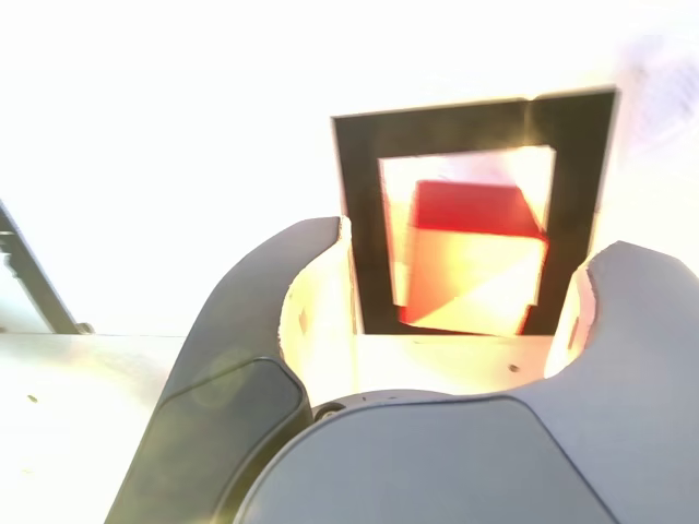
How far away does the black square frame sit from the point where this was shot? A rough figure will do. Around 146 millimetres
